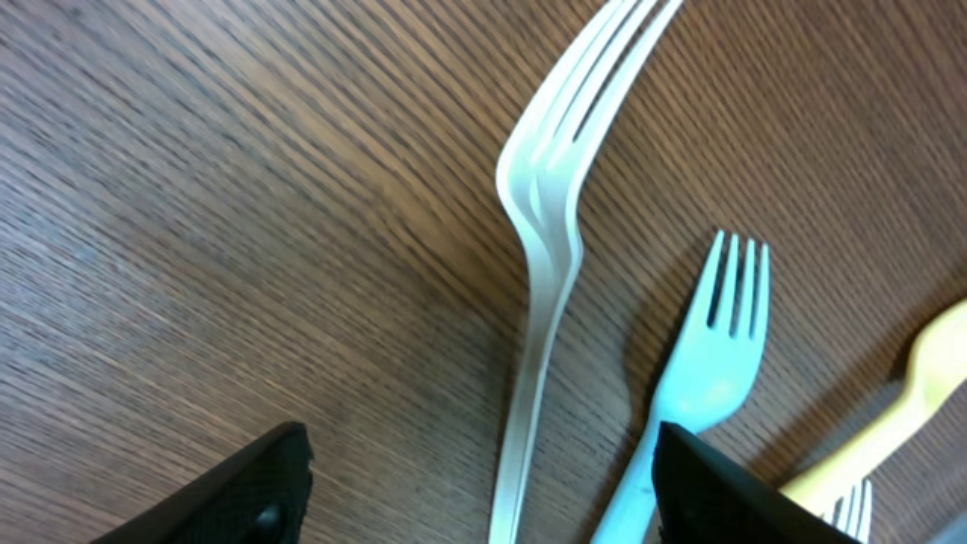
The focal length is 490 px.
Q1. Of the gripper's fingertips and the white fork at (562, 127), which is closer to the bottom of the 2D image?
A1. the gripper's fingertips

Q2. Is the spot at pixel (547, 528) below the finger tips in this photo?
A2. yes

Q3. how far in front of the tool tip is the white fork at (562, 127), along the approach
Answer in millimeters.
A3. 36 millimetres

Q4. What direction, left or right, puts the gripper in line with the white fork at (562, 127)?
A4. right

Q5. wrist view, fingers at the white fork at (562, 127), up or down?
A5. up

